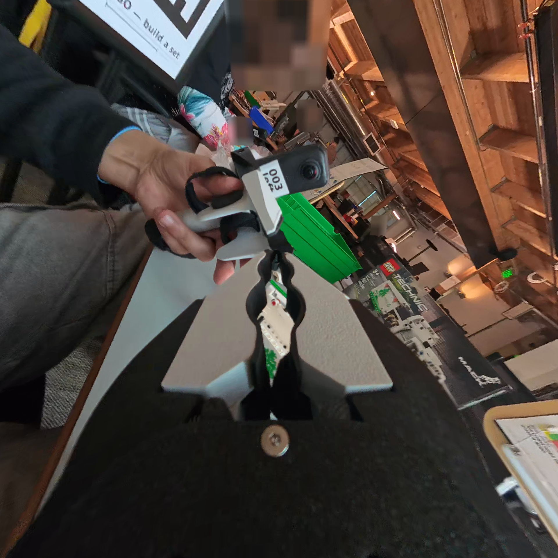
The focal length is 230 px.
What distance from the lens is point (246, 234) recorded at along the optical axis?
20.2 cm

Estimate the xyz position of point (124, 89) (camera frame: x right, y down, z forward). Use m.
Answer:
(-0.510, -0.626, 0.775)

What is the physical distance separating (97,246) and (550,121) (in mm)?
4240

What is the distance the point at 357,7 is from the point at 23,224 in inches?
173.55

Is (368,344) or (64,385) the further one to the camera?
(64,385)

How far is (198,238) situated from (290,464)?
20.8cm

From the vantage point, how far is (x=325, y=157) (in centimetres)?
25.1

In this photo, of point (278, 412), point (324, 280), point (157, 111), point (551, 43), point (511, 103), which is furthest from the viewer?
point (511, 103)

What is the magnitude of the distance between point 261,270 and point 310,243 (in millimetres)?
514

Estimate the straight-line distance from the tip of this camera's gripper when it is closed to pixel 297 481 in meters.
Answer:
0.12

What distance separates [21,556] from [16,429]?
0.31 m

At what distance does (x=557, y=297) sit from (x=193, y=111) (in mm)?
7455

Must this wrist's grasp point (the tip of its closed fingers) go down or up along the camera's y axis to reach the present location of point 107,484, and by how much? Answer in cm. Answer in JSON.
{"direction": "down", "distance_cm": 5.3}

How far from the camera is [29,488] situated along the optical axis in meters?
0.19

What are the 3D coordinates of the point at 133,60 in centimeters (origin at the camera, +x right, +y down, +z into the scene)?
(-24.3, -36.5, 39.1)

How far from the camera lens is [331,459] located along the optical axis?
47mm

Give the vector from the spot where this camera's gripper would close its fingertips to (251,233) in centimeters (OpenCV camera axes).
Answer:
(-2.3, -2.4, 4.9)

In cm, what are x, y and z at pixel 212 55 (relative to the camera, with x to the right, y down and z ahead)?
(-20.5, -68.6, 72.0)

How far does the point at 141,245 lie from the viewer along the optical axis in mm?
380

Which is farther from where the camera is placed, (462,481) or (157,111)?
(157,111)

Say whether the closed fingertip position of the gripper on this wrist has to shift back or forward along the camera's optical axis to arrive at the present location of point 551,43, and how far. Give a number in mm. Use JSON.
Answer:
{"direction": "forward", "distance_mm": 1904}

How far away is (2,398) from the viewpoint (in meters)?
0.29

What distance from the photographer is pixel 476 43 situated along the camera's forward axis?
3124mm

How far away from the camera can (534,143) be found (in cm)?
337.7

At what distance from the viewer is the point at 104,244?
0.34 m

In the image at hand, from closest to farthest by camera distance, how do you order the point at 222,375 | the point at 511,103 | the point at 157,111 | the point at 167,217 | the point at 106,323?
the point at 222,375 → the point at 167,217 → the point at 106,323 → the point at 157,111 → the point at 511,103

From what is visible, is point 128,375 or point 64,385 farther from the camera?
point 64,385
